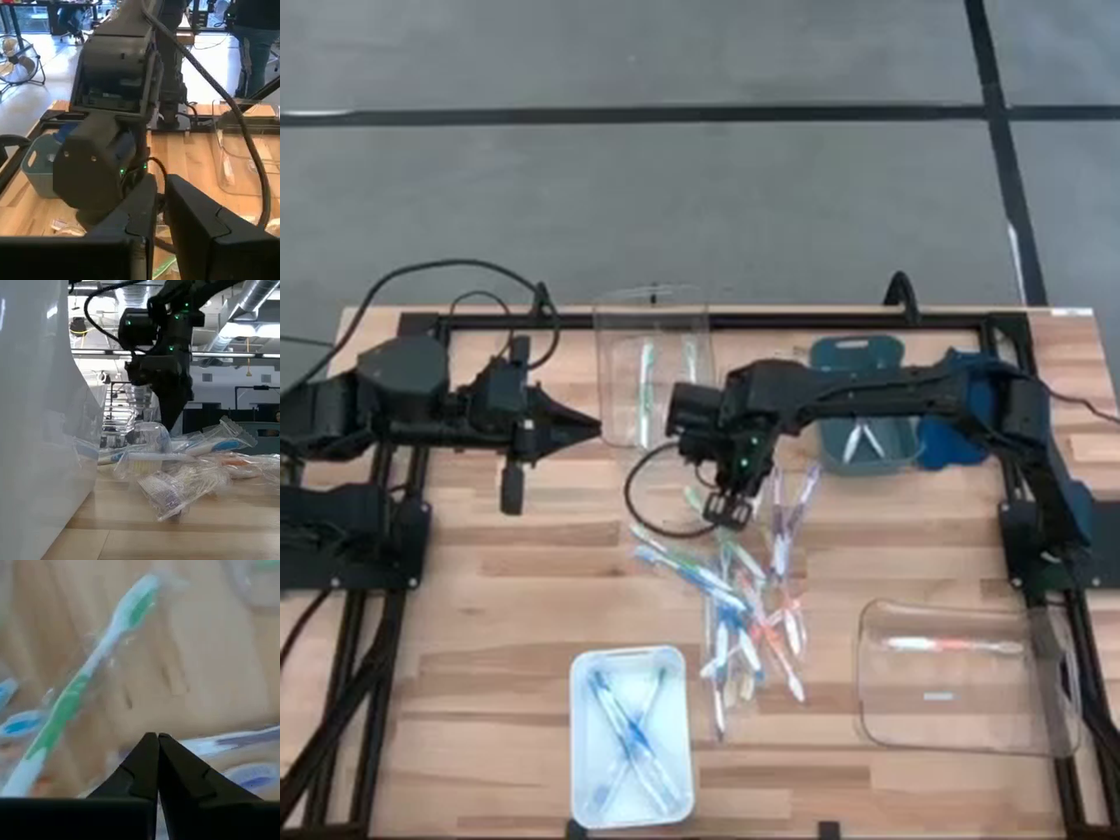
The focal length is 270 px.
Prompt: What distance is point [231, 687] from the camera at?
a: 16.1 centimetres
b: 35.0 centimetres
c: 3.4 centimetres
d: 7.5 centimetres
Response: a

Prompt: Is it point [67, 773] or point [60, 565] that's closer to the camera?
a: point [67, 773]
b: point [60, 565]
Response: b

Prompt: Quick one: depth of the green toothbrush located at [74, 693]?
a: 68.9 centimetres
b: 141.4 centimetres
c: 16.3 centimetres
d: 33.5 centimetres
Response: c

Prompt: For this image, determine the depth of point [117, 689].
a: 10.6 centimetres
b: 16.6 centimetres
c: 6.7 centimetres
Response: b

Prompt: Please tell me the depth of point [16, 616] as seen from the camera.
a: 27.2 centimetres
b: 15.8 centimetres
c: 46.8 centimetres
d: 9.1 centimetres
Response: b

